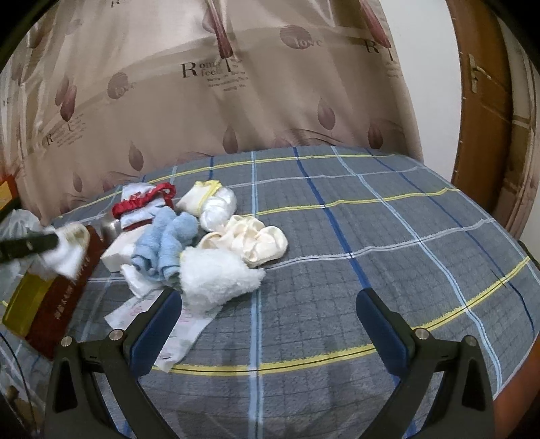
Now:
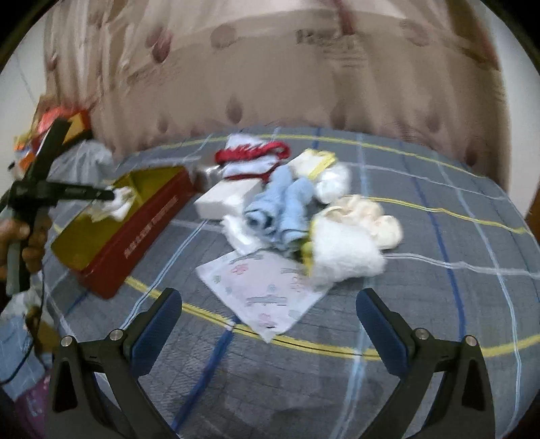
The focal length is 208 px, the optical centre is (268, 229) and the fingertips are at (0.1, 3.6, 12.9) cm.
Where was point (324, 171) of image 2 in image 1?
[207, 200]
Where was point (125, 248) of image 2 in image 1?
[54, 311]
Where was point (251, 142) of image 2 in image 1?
[141, 190]
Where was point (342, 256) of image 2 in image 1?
[208, 281]
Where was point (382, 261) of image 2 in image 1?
[256, 275]
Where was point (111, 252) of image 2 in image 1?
[44, 316]
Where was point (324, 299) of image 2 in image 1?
[213, 323]
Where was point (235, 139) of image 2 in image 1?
[127, 190]
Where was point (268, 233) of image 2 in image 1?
[152, 274]
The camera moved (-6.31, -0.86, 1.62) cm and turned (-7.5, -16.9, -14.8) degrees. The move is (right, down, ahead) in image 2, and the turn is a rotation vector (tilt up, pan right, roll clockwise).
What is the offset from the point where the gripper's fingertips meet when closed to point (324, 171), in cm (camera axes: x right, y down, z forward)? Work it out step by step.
Same point in image 1: (207, 200)
Lens distortion: too large to triangulate
Depth by eye: about 27.7 cm
Right of the camera: about 7.8 cm
Down from the camera: about -8.2 cm
From the fingertips = (right, down, depth) - fingertips = (7.8, -8.2, 27.7) - (0.1, 3.6, 12.9) = (7.7, -11.8, 14.8) cm
Between the fingers? no
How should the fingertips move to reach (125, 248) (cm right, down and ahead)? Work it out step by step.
Same point in image 1: (54, 311)
Lens distortion: too large to triangulate
Depth by eye: about 20.5 cm
Right of the camera: about -17.2 cm
Down from the camera: about 2.3 cm
From the fingertips = (right, down, depth) - fingertips = (-17.2, 2.3, 20.5) - (0.1, 3.6, 12.9) = (-17.3, -1.3, 7.6) cm
Between the fingers? no
